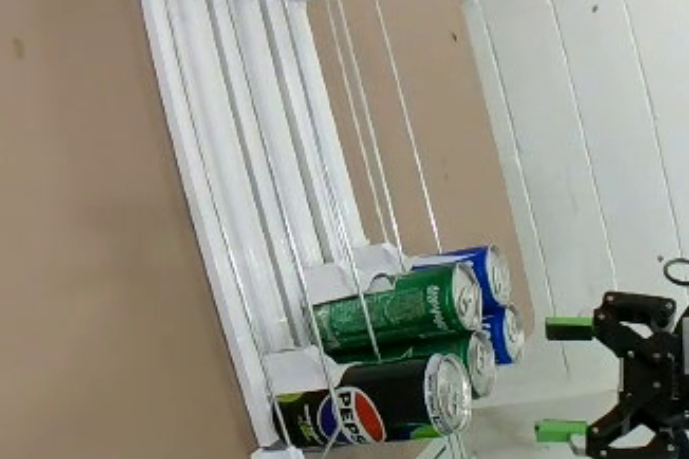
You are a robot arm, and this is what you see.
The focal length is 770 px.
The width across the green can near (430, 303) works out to 42 mm.
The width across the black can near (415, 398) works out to 50 mm.
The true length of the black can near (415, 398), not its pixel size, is 136 mm.
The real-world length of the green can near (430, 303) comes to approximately 131 mm.
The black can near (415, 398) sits 485 mm from the camera.
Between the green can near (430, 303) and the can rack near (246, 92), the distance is 220 mm.
